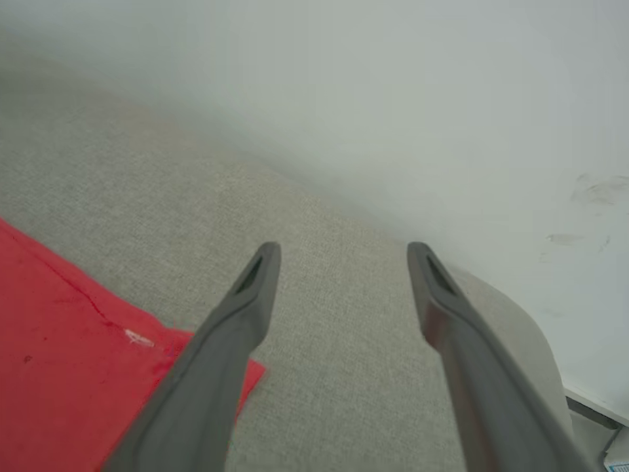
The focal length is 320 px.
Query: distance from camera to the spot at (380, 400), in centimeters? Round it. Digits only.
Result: 23
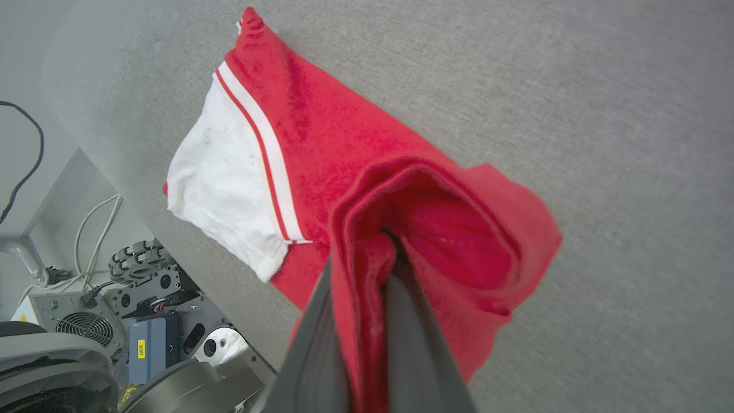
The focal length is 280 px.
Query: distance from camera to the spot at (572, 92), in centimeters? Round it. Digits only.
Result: 18
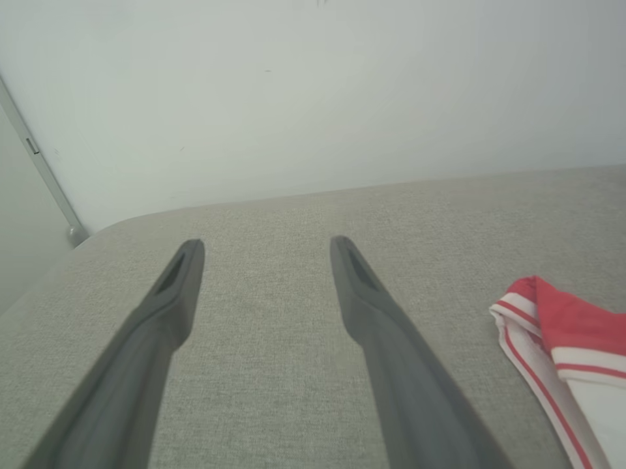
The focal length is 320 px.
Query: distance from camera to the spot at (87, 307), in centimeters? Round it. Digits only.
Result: 31
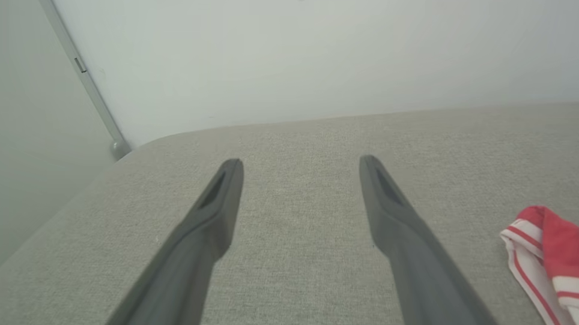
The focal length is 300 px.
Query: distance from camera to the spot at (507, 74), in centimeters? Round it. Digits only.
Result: 54
